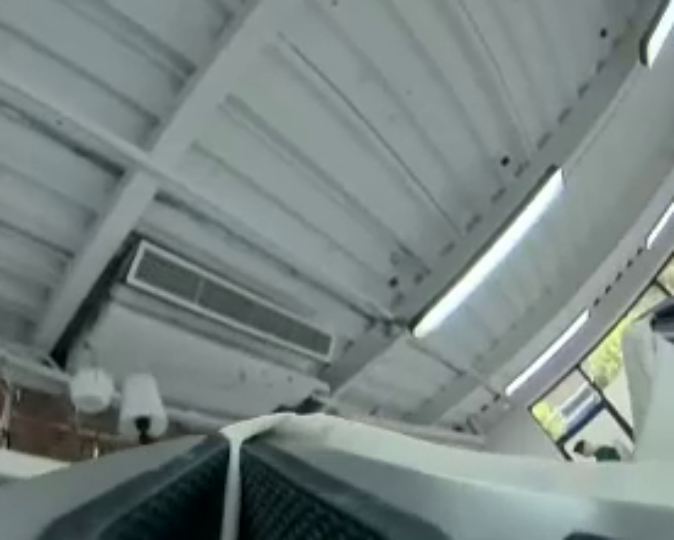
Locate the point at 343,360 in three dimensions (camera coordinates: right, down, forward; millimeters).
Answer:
(56, 645, 2656)

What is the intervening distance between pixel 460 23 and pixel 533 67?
0.66m

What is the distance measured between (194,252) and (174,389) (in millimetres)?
690

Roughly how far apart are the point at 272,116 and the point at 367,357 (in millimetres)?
1737

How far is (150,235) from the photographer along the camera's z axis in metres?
1.46

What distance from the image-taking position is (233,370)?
173.7 centimetres

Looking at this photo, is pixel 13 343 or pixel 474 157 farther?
pixel 474 157

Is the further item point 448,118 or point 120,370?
point 448,118

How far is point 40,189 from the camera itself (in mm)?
1088

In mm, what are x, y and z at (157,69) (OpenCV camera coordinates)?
(-594, -716, 1081)

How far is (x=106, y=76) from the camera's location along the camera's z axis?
39.39 inches

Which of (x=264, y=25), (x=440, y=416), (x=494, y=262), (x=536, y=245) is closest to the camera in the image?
(x=264, y=25)

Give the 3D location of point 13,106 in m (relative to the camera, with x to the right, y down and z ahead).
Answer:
(-1.075, -0.581, 0.875)

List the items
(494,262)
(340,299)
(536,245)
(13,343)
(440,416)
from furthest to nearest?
(440,416), (536,245), (340,299), (494,262), (13,343)

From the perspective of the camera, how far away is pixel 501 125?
2068 millimetres

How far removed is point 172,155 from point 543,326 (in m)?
3.83

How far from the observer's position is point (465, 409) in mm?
4893

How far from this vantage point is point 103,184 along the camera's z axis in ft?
4.00

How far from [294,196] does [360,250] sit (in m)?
0.58

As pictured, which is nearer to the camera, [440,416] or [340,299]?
[340,299]

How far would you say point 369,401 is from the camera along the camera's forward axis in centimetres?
342.8

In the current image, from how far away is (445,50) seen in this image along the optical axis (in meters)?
1.61

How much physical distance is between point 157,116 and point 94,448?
55.85 inches
